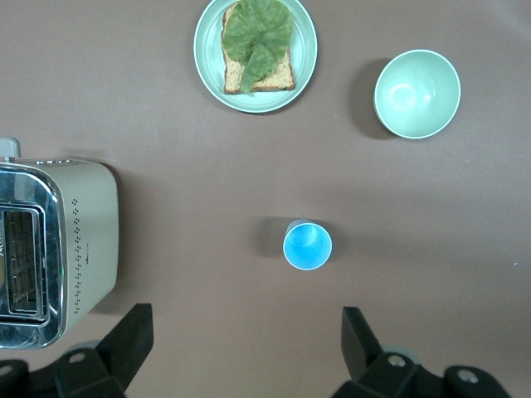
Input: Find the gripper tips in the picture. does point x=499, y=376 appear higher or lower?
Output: Lower
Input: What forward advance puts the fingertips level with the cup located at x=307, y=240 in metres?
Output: About 0.417 m
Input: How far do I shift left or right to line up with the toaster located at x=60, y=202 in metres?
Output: 0.253 m left
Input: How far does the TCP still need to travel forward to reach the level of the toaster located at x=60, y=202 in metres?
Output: About 0.243 m
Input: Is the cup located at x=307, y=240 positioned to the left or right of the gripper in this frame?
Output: Right
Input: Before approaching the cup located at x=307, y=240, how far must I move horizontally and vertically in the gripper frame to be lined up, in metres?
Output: 0.081 m right, 0.044 m down
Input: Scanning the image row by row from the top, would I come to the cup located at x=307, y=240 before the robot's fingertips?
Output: Yes
